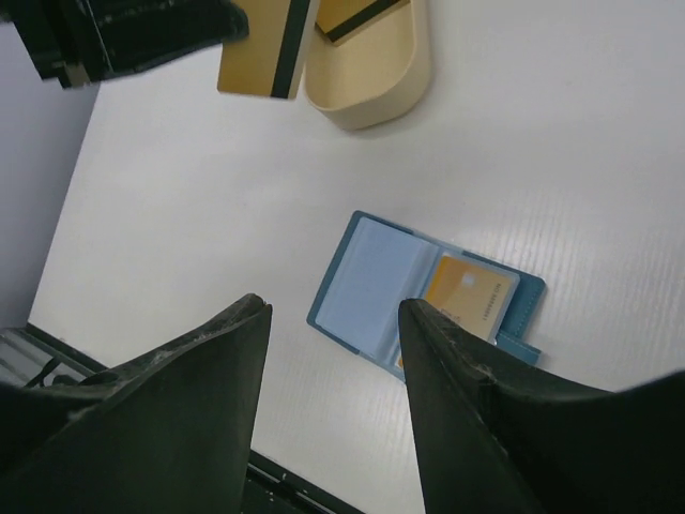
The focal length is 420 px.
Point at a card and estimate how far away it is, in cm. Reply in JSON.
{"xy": [472, 293], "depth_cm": 27.4}
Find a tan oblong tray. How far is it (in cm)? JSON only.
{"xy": [365, 80], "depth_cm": 36.9}
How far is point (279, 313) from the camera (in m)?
0.360
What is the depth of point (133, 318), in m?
0.454
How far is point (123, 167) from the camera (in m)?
0.523
